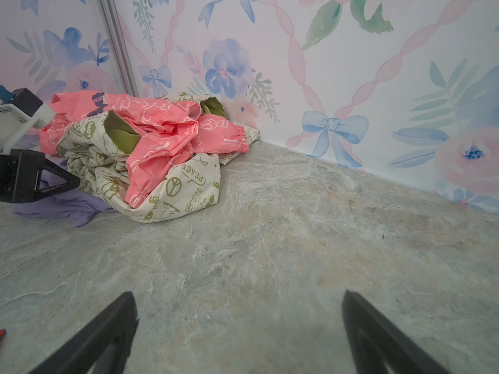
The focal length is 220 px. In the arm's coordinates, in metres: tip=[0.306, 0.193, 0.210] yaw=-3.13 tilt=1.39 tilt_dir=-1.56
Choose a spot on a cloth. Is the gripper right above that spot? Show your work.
Cloth: at (60, 206)
Going straight down, the gripper lands: below the picture
Error right in the picture ≈ -0.306 m
Error up in the picture ≈ 0.233 m
Picture right, in the arm's axes = (cos(yaw), sin(yaw)) = (cos(-3.13), sin(-3.13)) = (-1.000, -0.012)
Picture up, in the arm's axes = (-sin(yaw), cos(yaw)) = (0.012, -1.000)
Move = error right · picture right + error up · picture up = -0.306 · (-1.000, -0.012) + 0.233 · (0.012, -1.000) = (0.309, -0.229) m
Goal = tip + move = (0.306, 0.193) + (0.309, -0.229) = (0.615, -0.036) m
Distance to move = √(0.309² + (-0.229)²) = 0.385 m
Lined up (within 0.02 m)? 0.385 ≥ 0.02, so no
